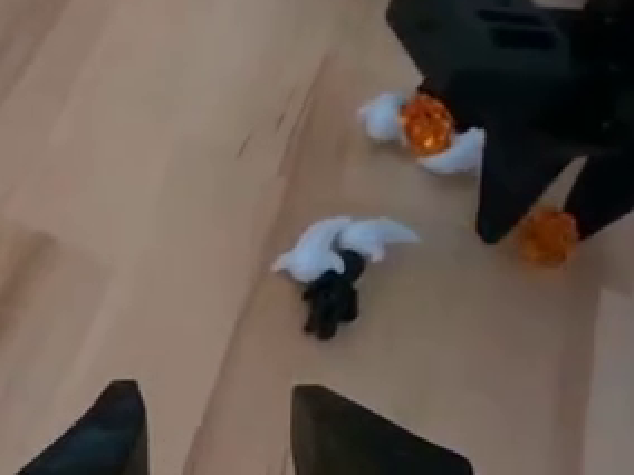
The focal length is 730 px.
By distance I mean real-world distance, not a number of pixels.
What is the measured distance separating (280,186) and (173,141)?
46 millimetres

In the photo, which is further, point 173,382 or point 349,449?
point 173,382

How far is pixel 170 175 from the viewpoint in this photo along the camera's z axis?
27.9 cm

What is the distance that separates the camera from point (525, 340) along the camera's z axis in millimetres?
303

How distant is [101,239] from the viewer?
256 mm

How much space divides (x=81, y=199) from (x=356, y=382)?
0.121 metres

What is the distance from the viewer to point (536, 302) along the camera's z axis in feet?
1.028

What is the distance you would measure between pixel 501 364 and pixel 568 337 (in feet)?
0.116

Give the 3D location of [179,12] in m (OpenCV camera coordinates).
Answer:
(-0.061, -0.098, 0.319)

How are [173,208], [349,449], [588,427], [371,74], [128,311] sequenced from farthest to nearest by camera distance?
[371,74]
[588,427]
[173,208]
[128,311]
[349,449]

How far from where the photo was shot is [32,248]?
24.4cm

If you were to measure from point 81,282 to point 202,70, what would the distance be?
112 millimetres

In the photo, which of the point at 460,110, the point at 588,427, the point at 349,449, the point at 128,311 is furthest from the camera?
the point at 588,427

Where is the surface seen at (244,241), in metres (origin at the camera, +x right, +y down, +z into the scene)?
(-0.028, 0.002, 0.277)

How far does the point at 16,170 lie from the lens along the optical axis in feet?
0.839

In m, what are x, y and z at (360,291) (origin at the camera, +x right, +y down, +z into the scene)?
(0.015, 0.021, 0.286)

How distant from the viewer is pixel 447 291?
0.301 meters

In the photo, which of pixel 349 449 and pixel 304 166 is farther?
pixel 304 166

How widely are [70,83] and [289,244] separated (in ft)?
0.356

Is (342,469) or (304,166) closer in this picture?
(342,469)

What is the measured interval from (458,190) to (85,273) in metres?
0.164

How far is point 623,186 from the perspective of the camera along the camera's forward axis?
30.7 centimetres

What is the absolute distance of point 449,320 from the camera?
0.966ft
